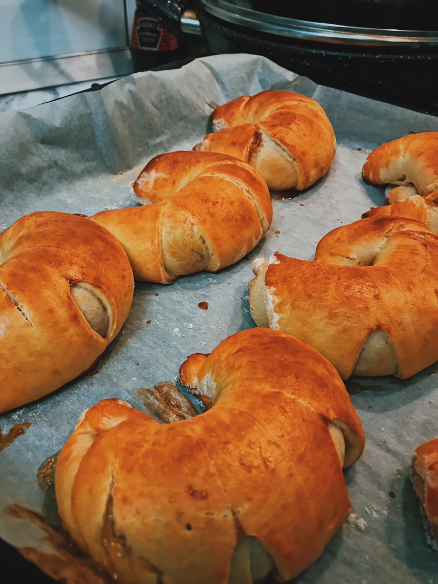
Estimate the distance between the camera and the baked croissant seen at 191,216. I need it in m. Leave out the unit. Answer: 0.405
depth from camera for the heinz bottle label
I need it in m. Leave out the unit. Answer: 0.649
Based on this photo, what's the distance between the heinz bottle label seen at 151,35 and the baked croissant seen at 191,216, in m? Leave out the unit. Answer: 0.315
How far back from the lens is the surface at 123,380, in m? Leave out the unit. Answer: 0.365
the depth at the surface at 309,227, in m? Leave out the unit. Answer: 0.467
The surface at 191,12 vs the surface at 130,391, which is nearer the lens? Answer: surface at 130,391
